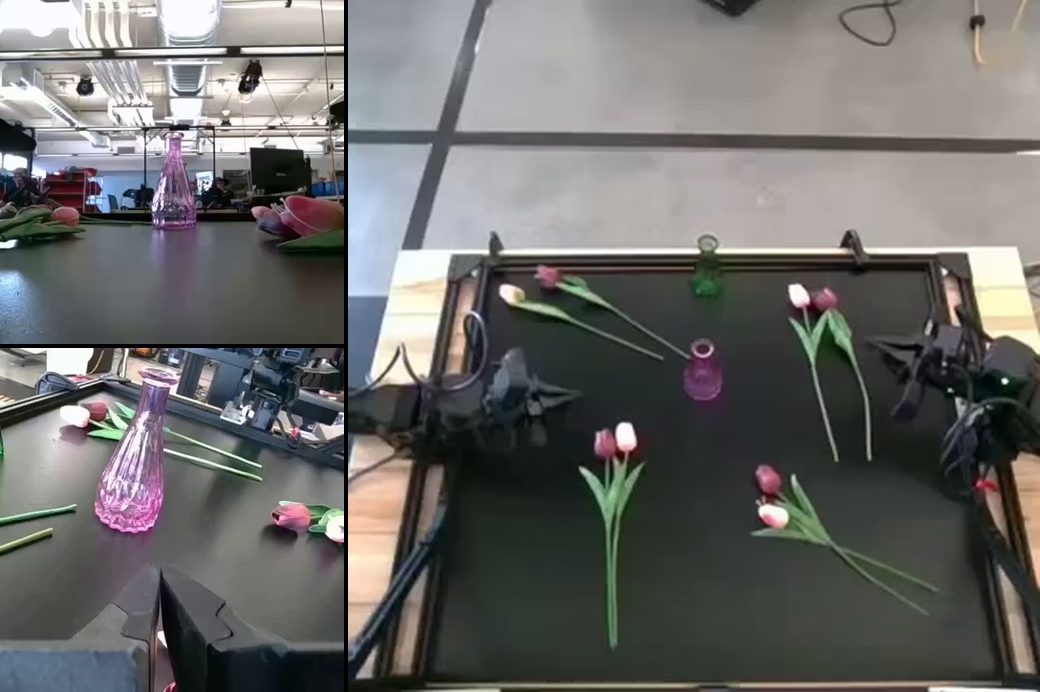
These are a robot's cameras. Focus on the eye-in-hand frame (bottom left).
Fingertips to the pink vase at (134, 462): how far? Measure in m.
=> 0.196 m
